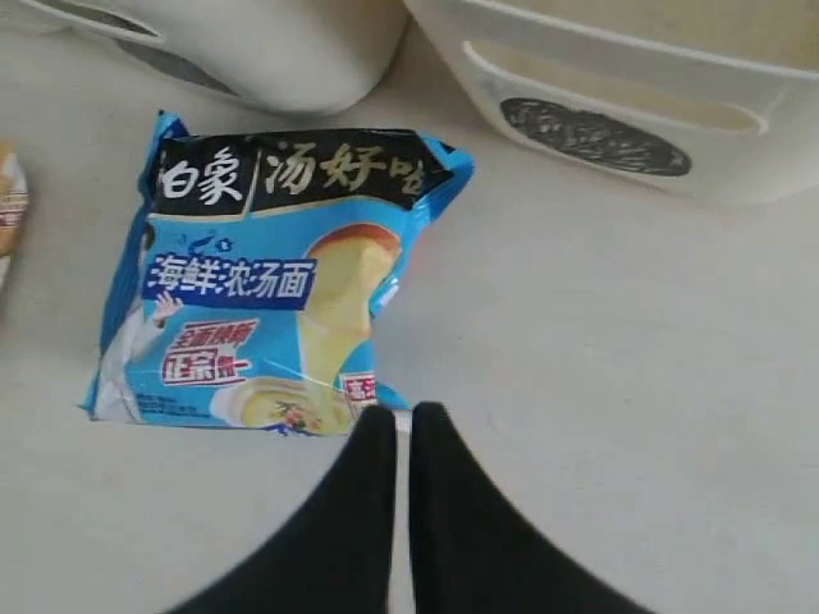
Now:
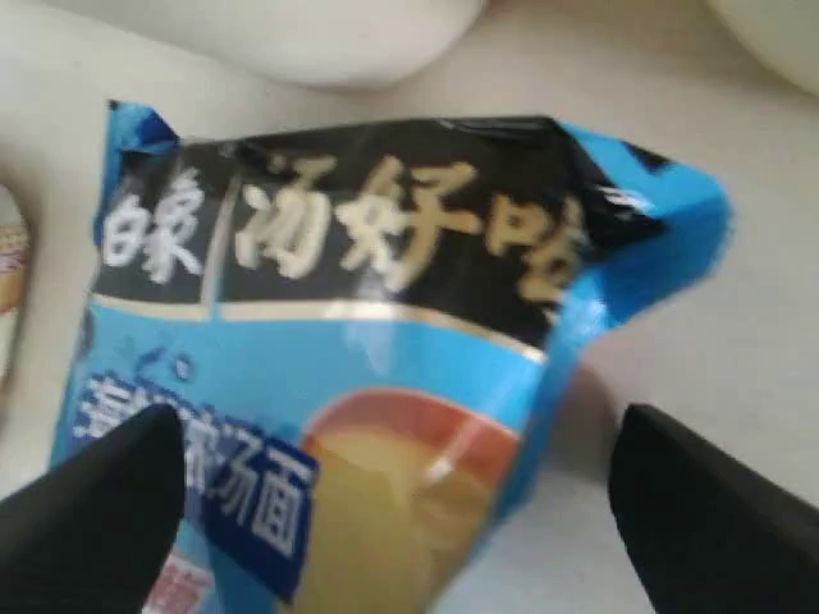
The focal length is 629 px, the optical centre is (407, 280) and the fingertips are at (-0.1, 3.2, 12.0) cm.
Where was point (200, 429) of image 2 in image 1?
[237, 269]
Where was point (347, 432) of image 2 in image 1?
[331, 244]
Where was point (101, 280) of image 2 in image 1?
[161, 207]
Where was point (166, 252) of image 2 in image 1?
[217, 189]
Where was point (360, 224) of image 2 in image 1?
[332, 169]
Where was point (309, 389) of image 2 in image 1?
[307, 236]
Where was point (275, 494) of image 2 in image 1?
[290, 278]
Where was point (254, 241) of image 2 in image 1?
[275, 181]
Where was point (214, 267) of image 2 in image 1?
[251, 195]
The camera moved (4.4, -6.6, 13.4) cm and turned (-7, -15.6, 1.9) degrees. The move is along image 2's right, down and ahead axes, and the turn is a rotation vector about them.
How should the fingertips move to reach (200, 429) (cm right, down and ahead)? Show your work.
Match in image 1: (237, 269)
Lens distortion: small
Without the rotation = (237, 269) rotated by (7, 15.6, -1.9) degrees = (410, 196)
Shift in y = 196 - 429 = -233 px
Pixels from centre = 196 - 280 = -84 px
Depth = (focal length × move down - pixels from centre × move ahead) / shift = (629 × (-6.6) - (-84) × 13.4) / (-233) = (-4151.4 - (-1125.6)) / (-233) = -3025.8 / (-233) = 13.0 cm
Right of the camera = (x - centre x) × depth / focal length = (200 - 407) × 13.0 / 629 = -4.3 cm
Down from the camera = (y - centre y) × depth / focal length = (429 - 280) × 13.0 / 629 = 3.1 cm
Offset = (right, down, depth) - fingertips = (-4.3, 3.1, 13.0) - (-0.1, 3.2, 12.0) = (-4.2, -0.1, 1.0) cm
Between the fingers? maybe
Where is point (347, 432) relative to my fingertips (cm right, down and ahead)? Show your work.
Match in image 1: (331, 244)
Lens distortion: small
Without the rotation = (331, 244) rotated by (7, 15.6, -1.9) degrees = (501, 165)
Shift in y = 165 - 432 = -267 px
Pixels from centre = 165 - 280 = -115 px
Depth = (focal length × move down - pixels from centre × move ahead) / shift = (629 × (-6.6) - (-115) × 13.4) / (-267) = (-4151.4 - (-1541)) / (-267) = -2610.4 / (-267) = 9.8 cm
Right of the camera = (x - centre x) × depth / focal length = (347 - 407) × 9.8 / 629 = -0.9 cm
Down from the camera = (y - centre y) × depth / focal length = (432 - 280) × 9.8 / 629 = 2.4 cm
Offset = (right, down, depth) - fingertips = (-0.9, 2.4, 9.8) - (-0.1, 3.2, 12.0) = (-0.8, -0.8, -2.2) cm
Between the fingers? maybe
